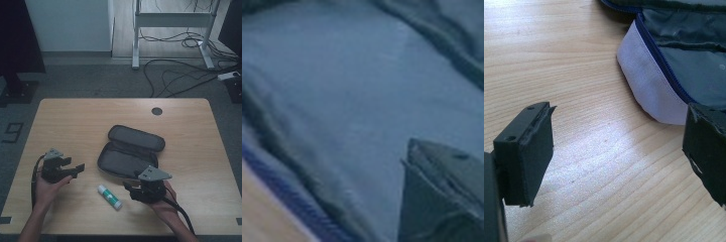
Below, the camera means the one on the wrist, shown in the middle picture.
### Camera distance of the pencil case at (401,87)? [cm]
22.8cm

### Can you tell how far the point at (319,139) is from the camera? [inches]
7.9in

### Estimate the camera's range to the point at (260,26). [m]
0.240m

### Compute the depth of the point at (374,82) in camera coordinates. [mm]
227mm

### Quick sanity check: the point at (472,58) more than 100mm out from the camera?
yes

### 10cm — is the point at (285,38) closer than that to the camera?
no

